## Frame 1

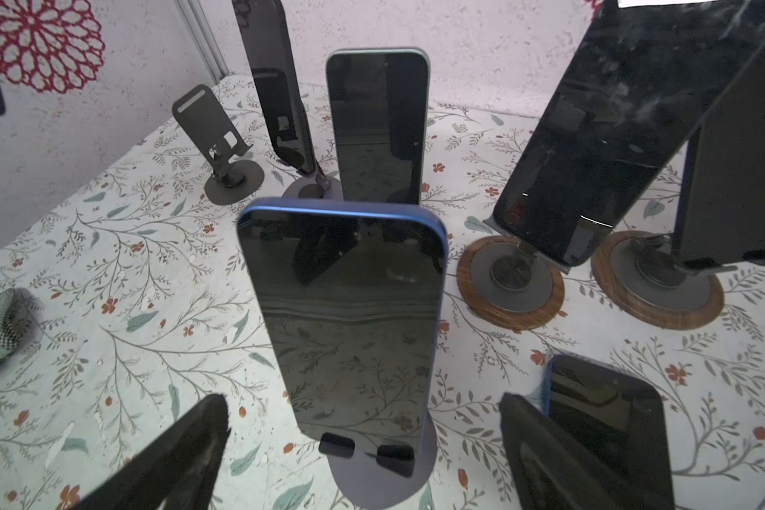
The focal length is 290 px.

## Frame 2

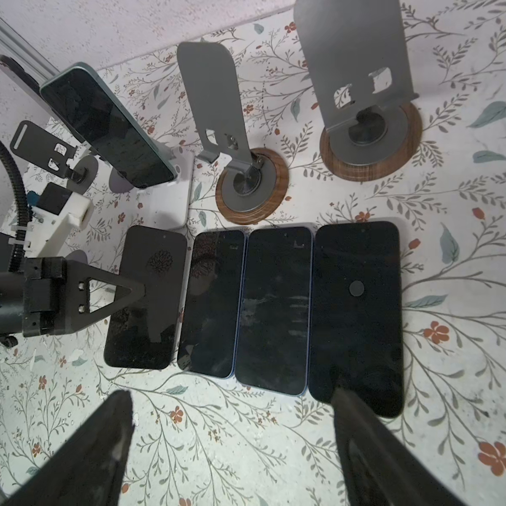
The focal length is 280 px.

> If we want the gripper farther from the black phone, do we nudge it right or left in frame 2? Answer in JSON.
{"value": "left"}
